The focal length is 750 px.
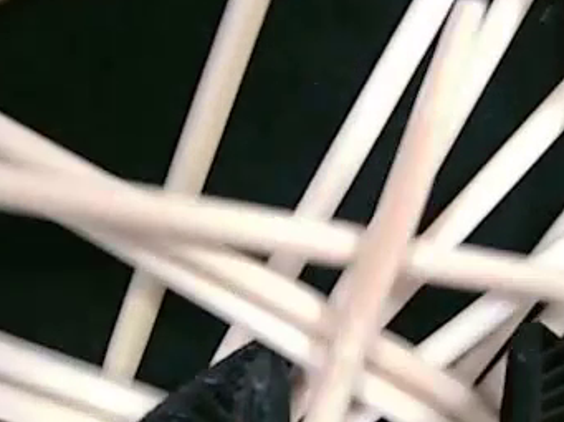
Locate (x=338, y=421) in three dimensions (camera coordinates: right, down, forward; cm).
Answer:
(1.0, 3.7, 12.9)

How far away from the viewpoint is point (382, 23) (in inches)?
4.84

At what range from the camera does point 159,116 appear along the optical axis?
0.123 meters

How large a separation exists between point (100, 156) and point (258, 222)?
0.027 meters

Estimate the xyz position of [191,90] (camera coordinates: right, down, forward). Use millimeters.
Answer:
(-14, -19, 123)

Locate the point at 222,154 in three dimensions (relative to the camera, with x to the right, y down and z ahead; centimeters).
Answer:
(-1.0, -0.9, 12.5)

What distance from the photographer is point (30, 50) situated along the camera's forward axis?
0.121m

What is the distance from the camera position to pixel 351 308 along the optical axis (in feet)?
0.414

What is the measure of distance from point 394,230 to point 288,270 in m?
0.019

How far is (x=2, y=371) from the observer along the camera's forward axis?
0.127 m

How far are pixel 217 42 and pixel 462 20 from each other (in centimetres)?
3.9

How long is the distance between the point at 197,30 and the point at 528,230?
0.215 ft

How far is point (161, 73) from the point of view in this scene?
0.402ft

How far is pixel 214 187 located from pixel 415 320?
42 mm

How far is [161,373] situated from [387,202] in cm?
4.9

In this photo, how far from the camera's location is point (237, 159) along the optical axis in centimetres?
12.5

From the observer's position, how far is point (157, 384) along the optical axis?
132 mm

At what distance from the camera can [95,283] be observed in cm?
12.7
